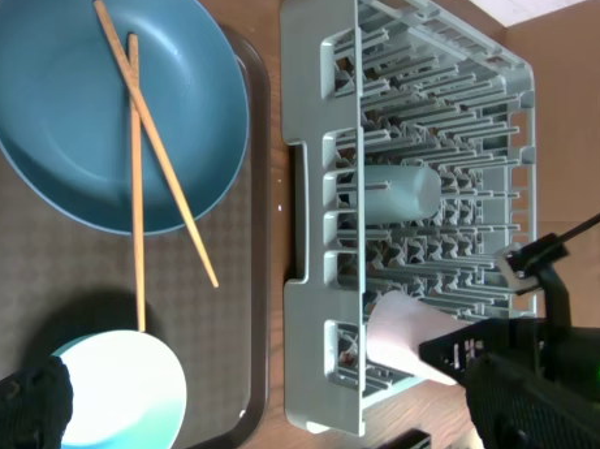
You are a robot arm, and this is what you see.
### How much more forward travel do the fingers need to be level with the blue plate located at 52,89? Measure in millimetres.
254 mm

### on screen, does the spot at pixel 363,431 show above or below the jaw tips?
Below

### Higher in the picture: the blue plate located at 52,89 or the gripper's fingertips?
The blue plate located at 52,89

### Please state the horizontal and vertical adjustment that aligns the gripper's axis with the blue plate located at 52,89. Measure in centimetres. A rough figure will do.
Left by 16 cm, up by 3 cm

